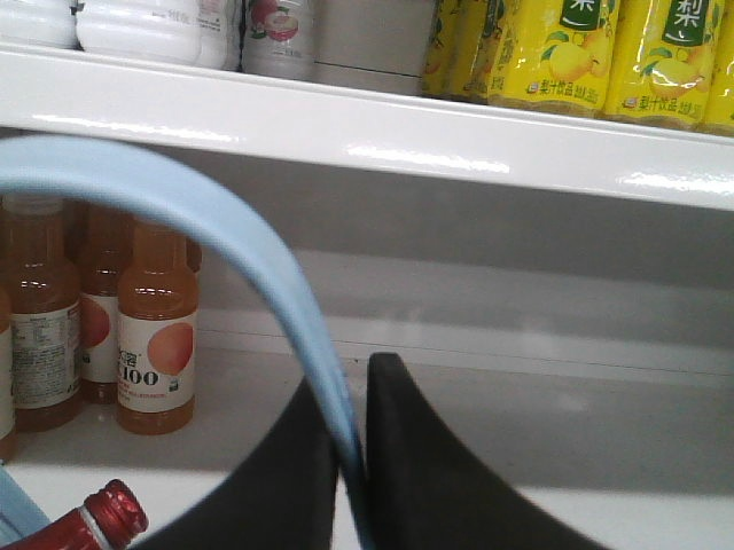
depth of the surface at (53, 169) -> approximately 0.078 m
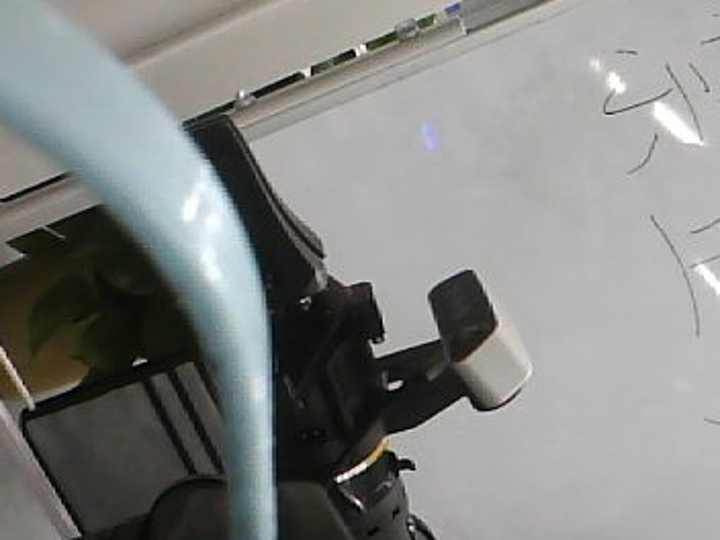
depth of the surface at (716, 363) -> approximately 1.146 m
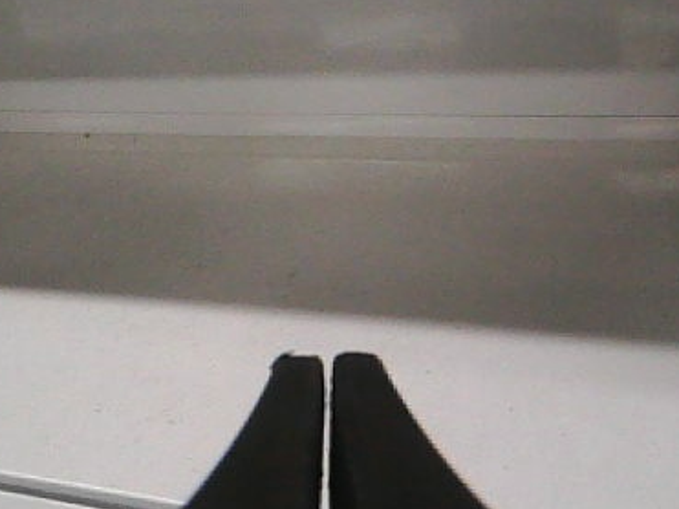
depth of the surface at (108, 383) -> approximately 0.493 m
